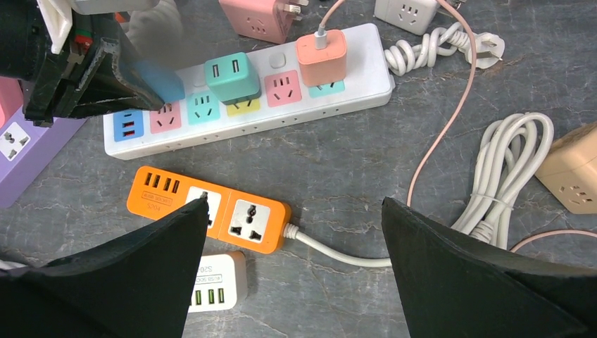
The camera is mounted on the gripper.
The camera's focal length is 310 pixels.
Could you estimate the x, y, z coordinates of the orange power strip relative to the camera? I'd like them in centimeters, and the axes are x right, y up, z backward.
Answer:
(-4.4, -4.5, -28.4)
